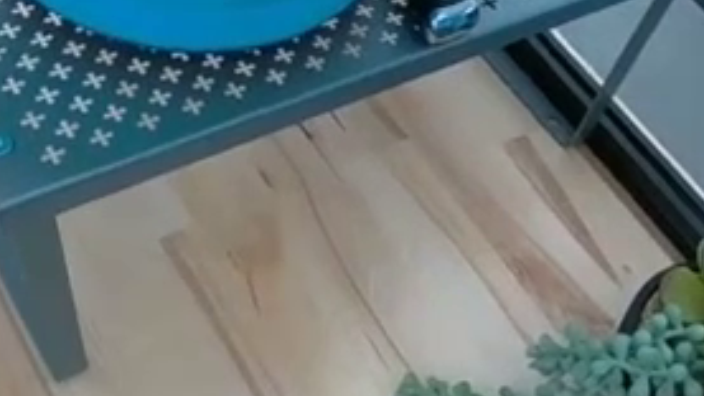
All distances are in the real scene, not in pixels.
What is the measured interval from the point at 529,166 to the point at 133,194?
219 millimetres

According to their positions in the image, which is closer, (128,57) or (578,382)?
(128,57)

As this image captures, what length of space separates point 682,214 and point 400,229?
157 mm

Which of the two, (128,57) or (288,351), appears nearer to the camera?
(128,57)

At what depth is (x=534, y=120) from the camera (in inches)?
19.60

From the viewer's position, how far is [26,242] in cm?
26.4

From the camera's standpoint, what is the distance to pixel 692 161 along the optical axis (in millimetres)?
1753

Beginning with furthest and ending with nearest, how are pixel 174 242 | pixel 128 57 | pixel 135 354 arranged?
pixel 174 242 > pixel 135 354 > pixel 128 57

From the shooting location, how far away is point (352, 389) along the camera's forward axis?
37.6 centimetres

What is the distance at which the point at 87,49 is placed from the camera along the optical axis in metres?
0.288

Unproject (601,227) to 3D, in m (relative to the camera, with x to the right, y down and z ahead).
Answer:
(0.138, 0.017, 0.458)

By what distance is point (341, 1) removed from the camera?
0.294m

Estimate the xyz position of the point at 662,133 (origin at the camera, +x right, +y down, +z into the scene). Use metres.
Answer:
(0.662, -0.135, 1.788)

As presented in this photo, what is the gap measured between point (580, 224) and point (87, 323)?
264 mm

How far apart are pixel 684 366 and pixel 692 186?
0.567ft

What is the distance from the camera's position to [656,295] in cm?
35.9

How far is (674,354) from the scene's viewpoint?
32.6 cm

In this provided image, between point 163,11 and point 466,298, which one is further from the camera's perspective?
point 466,298

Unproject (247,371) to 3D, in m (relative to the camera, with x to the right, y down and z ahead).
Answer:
(-0.048, 0.080, 0.373)

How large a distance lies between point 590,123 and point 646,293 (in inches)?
5.39

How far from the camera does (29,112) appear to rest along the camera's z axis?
268 millimetres

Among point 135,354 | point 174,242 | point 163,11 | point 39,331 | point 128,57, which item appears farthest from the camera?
point 174,242

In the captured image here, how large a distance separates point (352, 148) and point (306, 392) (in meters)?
0.148
